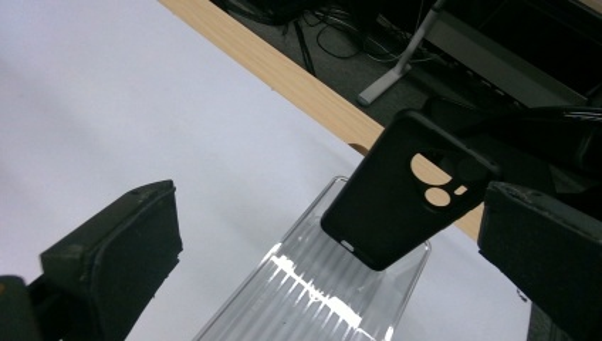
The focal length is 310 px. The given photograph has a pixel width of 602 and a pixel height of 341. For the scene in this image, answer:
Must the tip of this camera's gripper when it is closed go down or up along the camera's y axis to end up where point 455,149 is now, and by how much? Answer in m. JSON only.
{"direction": "up", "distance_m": 0.021}

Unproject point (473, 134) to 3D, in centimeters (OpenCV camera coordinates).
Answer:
(34.7, -7.3, 61.2)

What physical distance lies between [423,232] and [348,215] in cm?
6.5

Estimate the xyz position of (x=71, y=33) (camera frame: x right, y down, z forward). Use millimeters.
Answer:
(-285, -172, 381)

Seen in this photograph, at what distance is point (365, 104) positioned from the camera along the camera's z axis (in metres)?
1.486

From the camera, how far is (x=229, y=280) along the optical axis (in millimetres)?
272

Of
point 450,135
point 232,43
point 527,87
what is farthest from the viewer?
point 527,87

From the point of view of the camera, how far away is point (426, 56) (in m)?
1.786

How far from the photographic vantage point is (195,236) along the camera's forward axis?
11.24 inches

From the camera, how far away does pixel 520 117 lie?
1.650 feet

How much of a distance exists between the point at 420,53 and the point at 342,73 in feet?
1.818

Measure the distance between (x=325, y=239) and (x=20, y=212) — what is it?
271 millimetres

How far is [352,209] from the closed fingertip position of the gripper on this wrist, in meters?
0.165

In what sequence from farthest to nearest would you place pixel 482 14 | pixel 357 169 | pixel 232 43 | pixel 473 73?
pixel 473 73
pixel 482 14
pixel 232 43
pixel 357 169

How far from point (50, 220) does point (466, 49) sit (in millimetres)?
1648

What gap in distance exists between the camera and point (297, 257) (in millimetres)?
298

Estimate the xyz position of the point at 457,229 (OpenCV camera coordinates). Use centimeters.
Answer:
(19.3, 7.1, 37.3)

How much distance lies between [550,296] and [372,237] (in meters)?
0.214

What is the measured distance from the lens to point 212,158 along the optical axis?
33.7 centimetres

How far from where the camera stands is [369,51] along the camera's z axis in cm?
175.9

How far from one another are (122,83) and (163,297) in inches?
9.99

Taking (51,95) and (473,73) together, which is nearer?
(51,95)

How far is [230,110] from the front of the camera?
0.382 metres

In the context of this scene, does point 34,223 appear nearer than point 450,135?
No

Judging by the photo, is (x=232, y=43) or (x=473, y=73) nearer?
(x=232, y=43)

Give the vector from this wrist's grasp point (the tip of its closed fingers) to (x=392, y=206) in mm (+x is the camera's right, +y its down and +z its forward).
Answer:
(65, 20, 134)

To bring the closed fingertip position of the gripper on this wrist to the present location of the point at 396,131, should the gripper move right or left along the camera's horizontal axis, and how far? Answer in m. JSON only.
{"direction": "right", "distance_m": 0.055}
